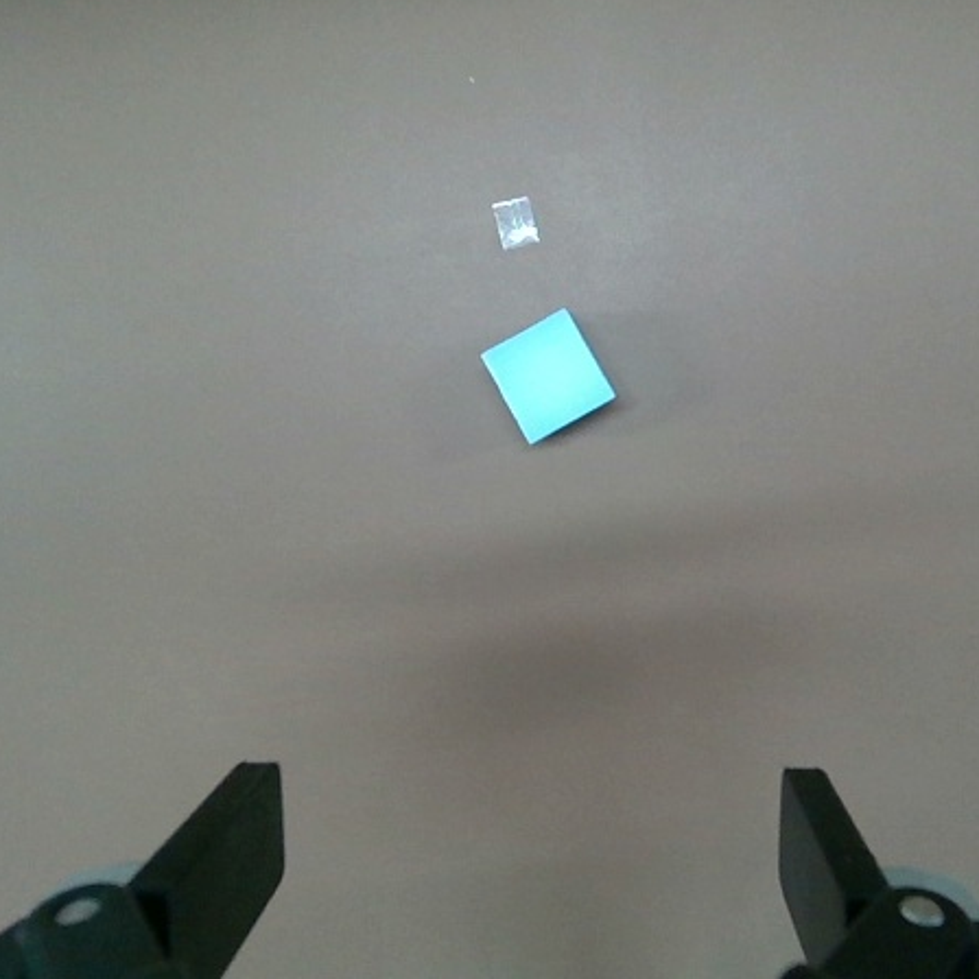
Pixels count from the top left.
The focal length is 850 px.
**Question:** Is the sky-blue blue block near column 549, row 379 less than 0.3 m from where the fingers end?
**Answer:** No

